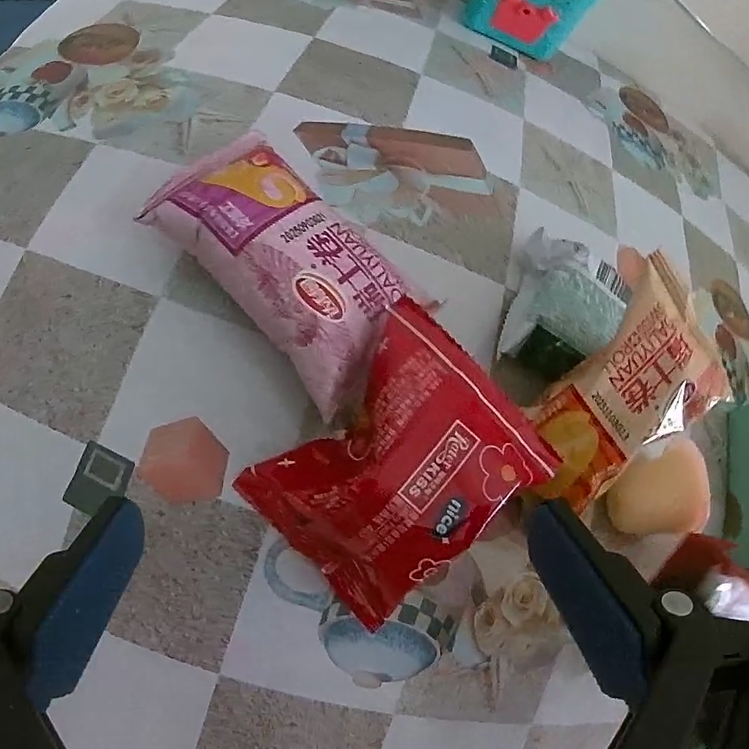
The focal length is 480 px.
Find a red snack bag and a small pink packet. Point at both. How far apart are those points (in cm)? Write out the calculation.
Red snack bag: at (393, 498), depth ≈ 12.7 cm
Small pink packet: at (293, 261), depth ≈ 14.7 cm
Difference in the image plane ≈ 7.4 cm
Depth difference = 14.7 - 12.7 = 2.0 cm
Straight-line distance = √(difference in the image plane² + depth difference²) = √(7.4² + 2.0²) = 7.7 cm
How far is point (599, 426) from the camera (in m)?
0.14
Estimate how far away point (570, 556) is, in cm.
8.3
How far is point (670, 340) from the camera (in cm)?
13.4
